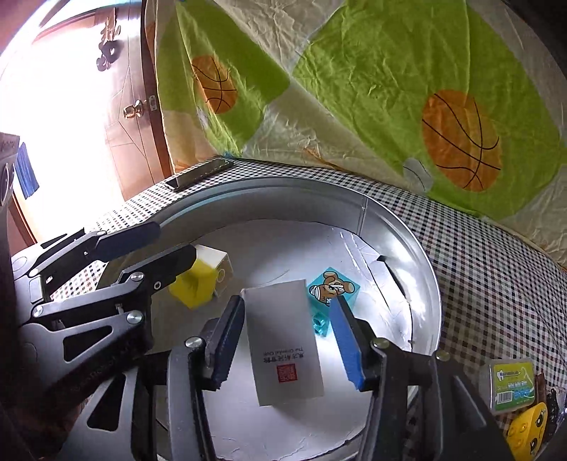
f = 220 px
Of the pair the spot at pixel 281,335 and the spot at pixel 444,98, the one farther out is the spot at pixel 444,98.
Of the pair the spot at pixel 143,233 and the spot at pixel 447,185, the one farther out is the spot at pixel 447,185.
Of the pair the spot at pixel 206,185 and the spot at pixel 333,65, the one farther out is the spot at pixel 206,185.
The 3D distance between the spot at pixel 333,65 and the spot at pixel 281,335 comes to 0.38 m.
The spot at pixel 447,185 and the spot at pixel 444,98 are 0.15 m apart.
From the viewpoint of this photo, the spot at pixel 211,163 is 0.49 m away.
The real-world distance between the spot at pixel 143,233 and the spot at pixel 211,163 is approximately 0.41 m.
